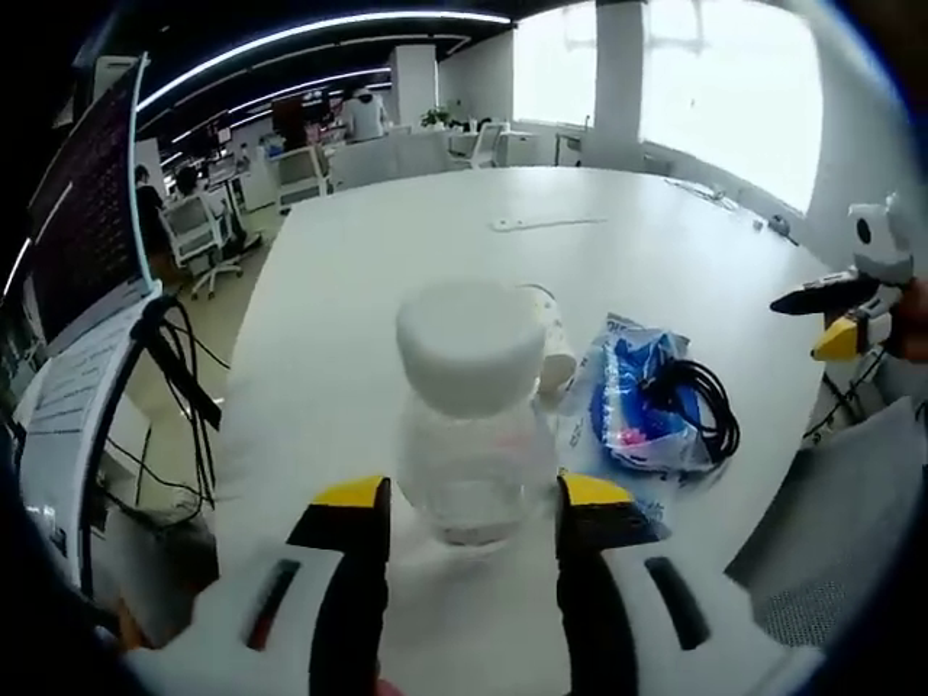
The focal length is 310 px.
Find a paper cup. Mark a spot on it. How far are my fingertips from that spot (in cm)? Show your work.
Where the fingertips would meet: pixel (467, 463), depth ≈ 12.4 cm
Paper cup: pixel (558, 366), depth ≈ 23.5 cm
Forward = object depth - fingertip depth = 23.5 - 12.4 = 11.1 cm
Right of the fingertips ≈ 7.0 cm
Down from the fingertips ≈ -3.4 cm
Total distance = sqrt(forward^2 + right^2 + down^2) = sqrt(11.1^2 + 7.0^2 + (-3.4)^2) = 13.6 cm
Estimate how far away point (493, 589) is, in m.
0.146
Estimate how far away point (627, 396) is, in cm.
22.9
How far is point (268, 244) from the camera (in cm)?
257.5
